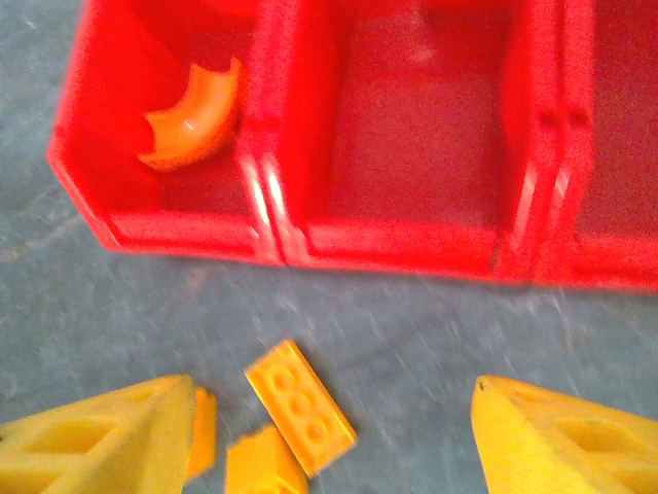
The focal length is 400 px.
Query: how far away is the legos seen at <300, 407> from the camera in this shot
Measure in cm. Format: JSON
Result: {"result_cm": 21.7}
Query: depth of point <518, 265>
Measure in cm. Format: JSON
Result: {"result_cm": 17.8}
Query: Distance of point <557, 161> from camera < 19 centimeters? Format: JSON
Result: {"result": true}
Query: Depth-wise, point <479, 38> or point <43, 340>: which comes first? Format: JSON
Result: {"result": "point <479, 38>"}
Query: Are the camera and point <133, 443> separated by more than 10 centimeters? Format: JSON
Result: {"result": false}
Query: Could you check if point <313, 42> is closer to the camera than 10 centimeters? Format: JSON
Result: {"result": false}
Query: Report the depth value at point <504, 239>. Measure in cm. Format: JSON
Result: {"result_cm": 17.5}
